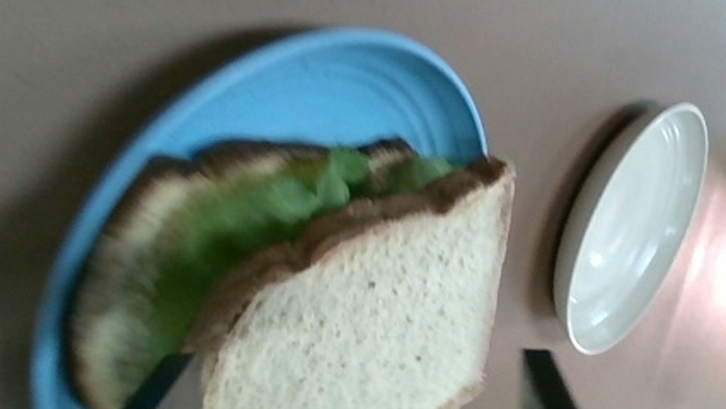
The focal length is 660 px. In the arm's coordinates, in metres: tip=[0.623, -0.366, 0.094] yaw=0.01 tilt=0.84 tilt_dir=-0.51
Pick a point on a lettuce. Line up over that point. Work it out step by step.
Lettuce: pixel (263, 222)
Spot straight below the gripper: (276, 303)
Error right in the picture ~ 0.016 m
Error up in the picture ~ 0.005 m
Picture right, in the arm's axes = (cos(yaw), sin(yaw)) = (cos(0.01), sin(0.01)) = (1.000, 0.010)
Picture up, in the arm's axes = (-sin(yaw), cos(yaw)) = (-0.010, 1.000)
Move = error right * picture right + error up * picture up = 0.016 * (1.000, 0.010) + 0.005 * (-0.010, 1.000) = (0.016, 0.005) m
Target = tip + move = (0.623, -0.366) + (0.016, 0.005) = (0.639, -0.361) m
Length of the move = sqrt(0.016**2 + 0.005**2) = 0.017 m
Already lined up (within 0.02 m)? 0.017 < 0.02, so yes
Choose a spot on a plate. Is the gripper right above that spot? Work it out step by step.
Plate: pixel (331, 77)
Spot straight below the gripper: (276, 303)
Error right in the picture ~ 0.067 m
Error up in the picture ~ 0.032 m
Picture right, in the arm's axes = (cos(yaw), sin(yaw)) = (cos(0.01), sin(0.01)) = (1.000, 0.010)
Picture up, in the arm's axes = (-sin(yaw), cos(yaw)) = (-0.010, 1.000)
Move = error right * picture right + error up * picture up = 0.067 * (1.000, 0.010) + 0.032 * (-0.010, 1.000) = (0.067, 0.033) m
Target = tip + move = (0.623, -0.366) + (0.067, 0.033) = (0.690, -0.333) m
Length of the move = sqrt(0.067**2 + 0.033**2) = 0.075 m
Lined up (within 0.02 m)? 0.075 >= 0.02, so no
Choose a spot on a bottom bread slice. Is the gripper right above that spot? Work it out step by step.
Bottom bread slice: pixel (109, 290)
Spot straight below the gripper: (276, 303)
Error right in the picture ~ -0.033 m
Error up in the picture ~ 0.001 m
Picture right, in the arm's axes = (cos(yaw), sin(yaw)) = (cos(0.01), sin(0.01)) = (1.000, 0.010)
Picture up, in the arm's axes = (-sin(yaw), cos(yaw)) = (-0.010, 1.000)
Move = error right * picture right + error up * picture up = -0.033 * (1.000, 0.010) + 0.001 * (-0.010, 1.000) = (-0.033, 0.001) m
Target = tip + move = (0.623, -0.366) + (-0.033, 0.001) = (0.590, -0.365) m
Length of the move = sqrt((-0.033)**2 + 0.001**2) = 0.033 m
Lined up (within 0.02 m)? 0.033 >= 0.02, so no
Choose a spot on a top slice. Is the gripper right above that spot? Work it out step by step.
Top slice: pixel (365, 343)
Spot straight below the gripper: (276, 303)
Error right in the picture ~ 0.030 m
Error up in the picture ~ -0.035 m
Picture right, in the arm's axes = (cos(yaw), sin(yaw)) = (cos(0.01), sin(0.01)) = (1.000, 0.010)
Picture up, in the arm's axes = (-sin(yaw), cos(yaw)) = (-0.010, 1.000)
Move = error right * picture right + error up * picture up = 0.030 * (1.000, 0.010) + (-0.035) * (-0.010, 1.000) = (0.030, -0.035) m
Target = tip + move = (0.623, -0.366) + (0.030, -0.035) = (0.653, -0.401) m
Length of the move = sqrt(0.030**2 + (-0.035)**2) = 0.046 m
Lined up (within 0.02 m)? 0.046 >= 0.02, so no
